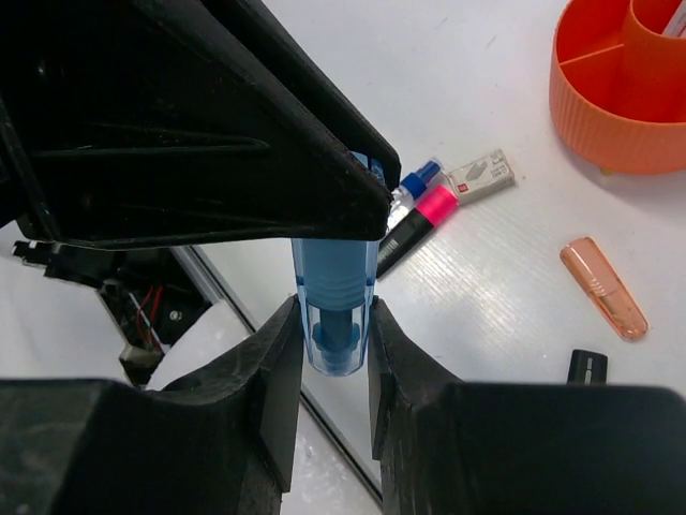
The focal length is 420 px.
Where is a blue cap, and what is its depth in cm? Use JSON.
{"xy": [415, 182], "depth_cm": 39.3}
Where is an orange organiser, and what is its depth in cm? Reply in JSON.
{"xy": [617, 75], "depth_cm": 30.2}
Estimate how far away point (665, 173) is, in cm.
31.8
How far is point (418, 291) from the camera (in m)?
0.384
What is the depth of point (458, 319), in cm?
36.4
